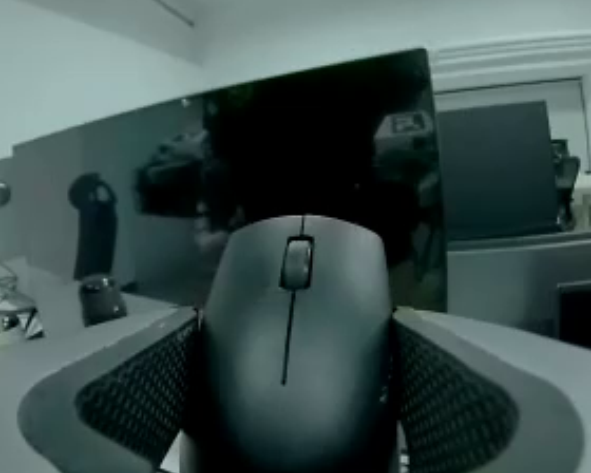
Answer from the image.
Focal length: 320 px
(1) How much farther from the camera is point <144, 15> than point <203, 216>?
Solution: 7.7 ft
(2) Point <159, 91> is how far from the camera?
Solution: 9.6 ft
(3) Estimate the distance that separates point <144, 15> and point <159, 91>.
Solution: 2.9 ft
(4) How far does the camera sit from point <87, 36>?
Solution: 6.8 ft
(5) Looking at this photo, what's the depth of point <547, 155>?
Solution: 1.6 ft
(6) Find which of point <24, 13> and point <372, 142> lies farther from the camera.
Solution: point <24, 13>
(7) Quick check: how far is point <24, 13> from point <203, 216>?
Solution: 9.1 ft
